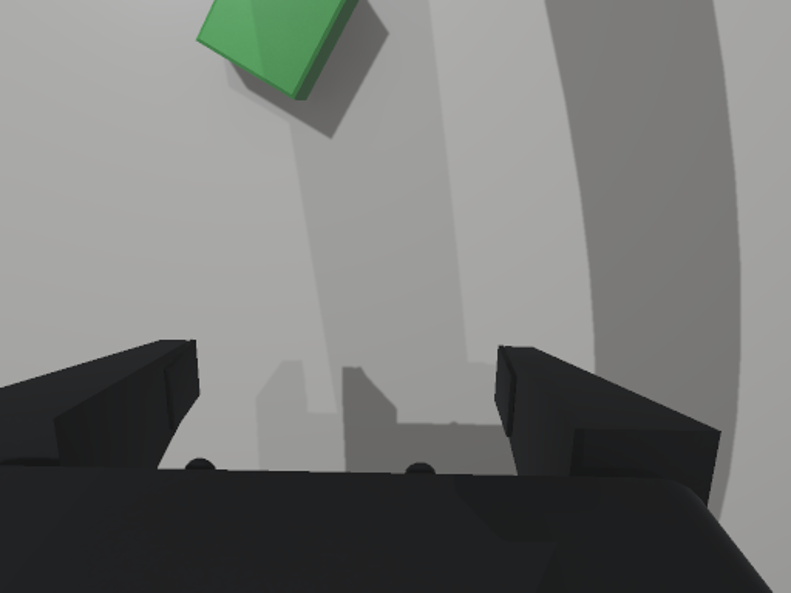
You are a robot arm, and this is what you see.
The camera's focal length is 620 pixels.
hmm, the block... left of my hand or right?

Left!

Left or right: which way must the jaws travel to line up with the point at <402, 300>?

The point at <402, 300>? right.

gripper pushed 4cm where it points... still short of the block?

yes

